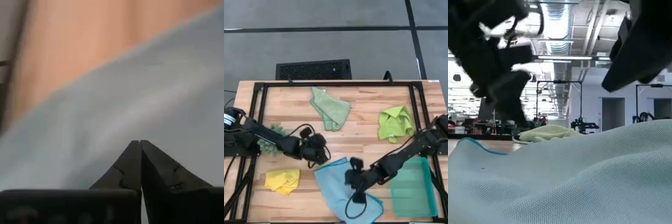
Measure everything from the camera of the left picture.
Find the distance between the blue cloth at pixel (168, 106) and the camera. 7.3 inches.
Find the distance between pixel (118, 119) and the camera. 7.5 inches.
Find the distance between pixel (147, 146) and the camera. 3.7 inches.
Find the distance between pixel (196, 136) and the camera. 6.7 inches.
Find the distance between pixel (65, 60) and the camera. 9.0 inches.
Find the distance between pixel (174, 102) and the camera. 7.3 inches.
